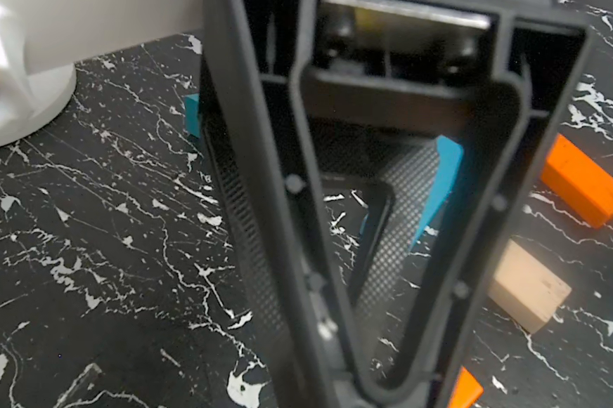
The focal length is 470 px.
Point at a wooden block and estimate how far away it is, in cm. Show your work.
Location: (527, 289)
Endpoints: (505, 310), (542, 264)
Size in pixels = √((542 - 505)² + (310 - 264)²) = 59 px
Actual size ≈ 3.2 cm
Distance = focal length × actual size / size in pixels = 470 × 3.2 / 59 = 25.5 cm
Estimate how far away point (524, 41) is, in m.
0.083
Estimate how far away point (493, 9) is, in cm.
7.9
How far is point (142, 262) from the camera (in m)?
0.252
